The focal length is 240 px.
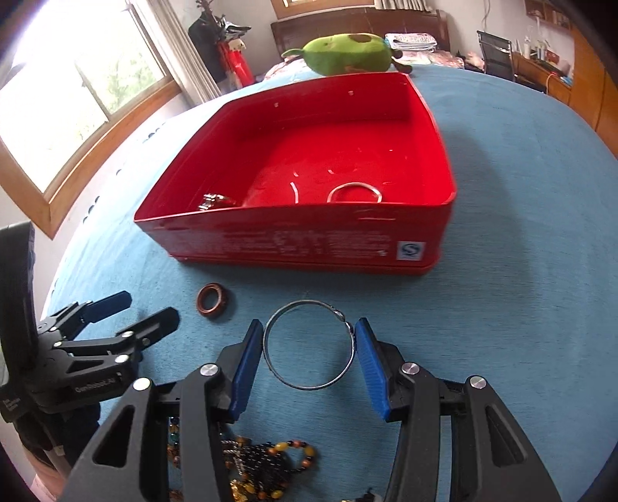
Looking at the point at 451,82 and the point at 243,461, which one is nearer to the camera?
the point at 243,461

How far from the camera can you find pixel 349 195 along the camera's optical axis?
0.199 meters

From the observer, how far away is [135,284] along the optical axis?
21.9 cm

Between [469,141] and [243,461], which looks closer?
[243,461]

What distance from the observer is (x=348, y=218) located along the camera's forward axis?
0.114 m

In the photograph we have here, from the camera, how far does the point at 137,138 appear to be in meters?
1.083

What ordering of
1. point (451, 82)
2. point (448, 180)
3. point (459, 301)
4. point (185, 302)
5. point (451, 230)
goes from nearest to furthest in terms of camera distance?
point (448, 180) → point (459, 301) → point (451, 230) → point (185, 302) → point (451, 82)

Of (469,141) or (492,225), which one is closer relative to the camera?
(492,225)

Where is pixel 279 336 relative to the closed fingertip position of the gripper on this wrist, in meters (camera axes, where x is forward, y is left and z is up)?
(0.024, 0.021, -0.012)

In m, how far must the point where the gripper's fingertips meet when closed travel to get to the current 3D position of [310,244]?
0.050

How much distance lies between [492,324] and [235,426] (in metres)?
0.182

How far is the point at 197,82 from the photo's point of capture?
1.290 meters

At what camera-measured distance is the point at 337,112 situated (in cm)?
26.0

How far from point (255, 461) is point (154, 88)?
208.8cm

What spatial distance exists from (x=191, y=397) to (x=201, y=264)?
16.3cm

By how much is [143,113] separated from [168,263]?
165.4 cm

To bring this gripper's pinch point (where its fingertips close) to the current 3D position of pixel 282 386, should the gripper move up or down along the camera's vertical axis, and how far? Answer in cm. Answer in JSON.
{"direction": "down", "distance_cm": 4.1}

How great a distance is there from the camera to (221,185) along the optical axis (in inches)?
10.25

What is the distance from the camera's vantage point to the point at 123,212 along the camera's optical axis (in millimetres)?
331

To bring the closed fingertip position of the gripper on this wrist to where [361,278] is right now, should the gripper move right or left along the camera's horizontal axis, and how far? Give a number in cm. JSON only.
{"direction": "right", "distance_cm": 3.4}

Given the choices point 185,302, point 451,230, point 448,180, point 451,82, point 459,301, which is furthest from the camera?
point 451,82

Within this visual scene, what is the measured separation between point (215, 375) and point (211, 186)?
0.251 meters

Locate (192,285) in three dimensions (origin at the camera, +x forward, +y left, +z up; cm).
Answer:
(19.5, 10.5, -1.9)

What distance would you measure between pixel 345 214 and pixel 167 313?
0.440ft

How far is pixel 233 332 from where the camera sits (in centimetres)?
16.2

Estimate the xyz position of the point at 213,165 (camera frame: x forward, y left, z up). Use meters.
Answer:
(0.265, 0.121, 0.125)

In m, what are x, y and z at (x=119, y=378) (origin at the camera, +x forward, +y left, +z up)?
(0.082, 0.097, -0.059)
